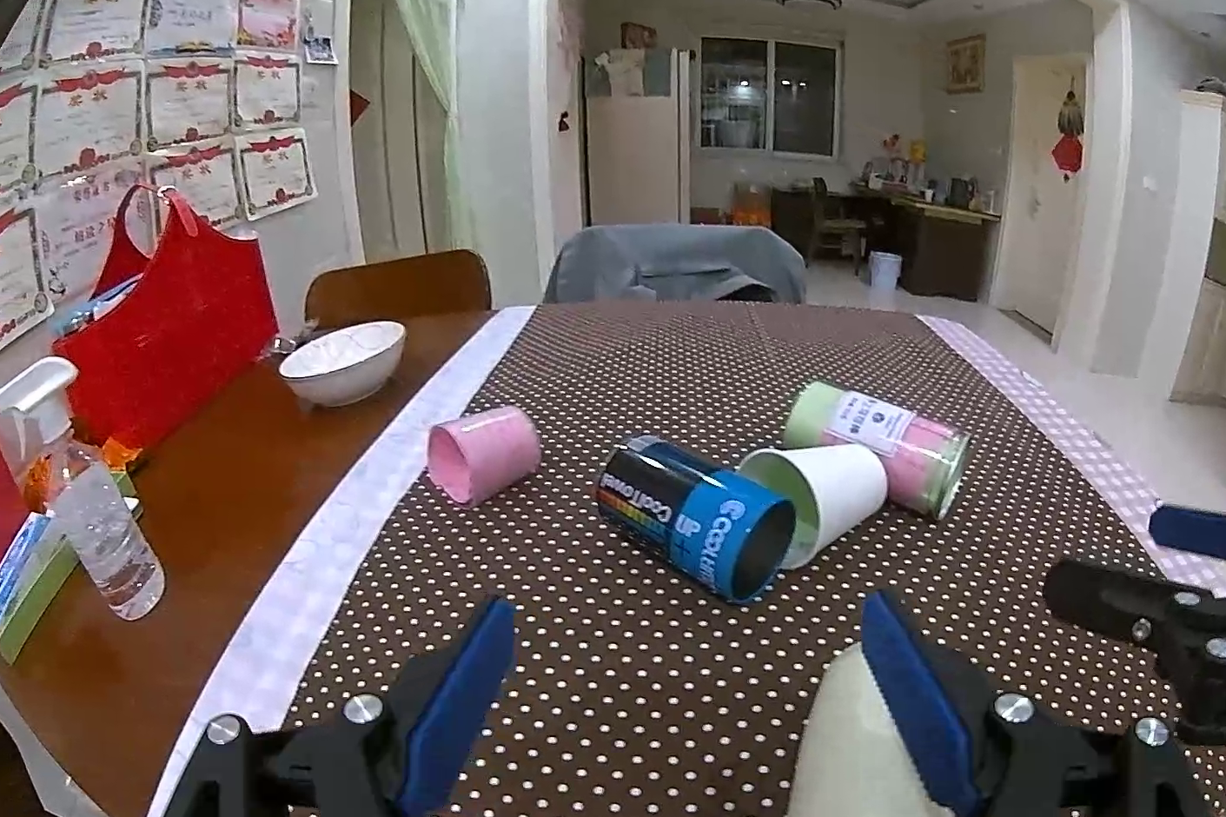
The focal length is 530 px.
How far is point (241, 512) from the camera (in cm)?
35.4
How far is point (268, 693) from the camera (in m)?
0.218
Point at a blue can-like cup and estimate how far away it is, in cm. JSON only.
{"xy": [699, 520], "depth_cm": 28.3}
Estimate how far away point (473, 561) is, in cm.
32.8
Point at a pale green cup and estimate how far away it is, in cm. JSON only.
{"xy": [864, 798], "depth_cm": 13.3}
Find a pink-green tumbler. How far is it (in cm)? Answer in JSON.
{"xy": [889, 442], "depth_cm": 35.3}
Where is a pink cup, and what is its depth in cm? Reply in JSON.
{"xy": [480, 449], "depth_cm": 35.3}
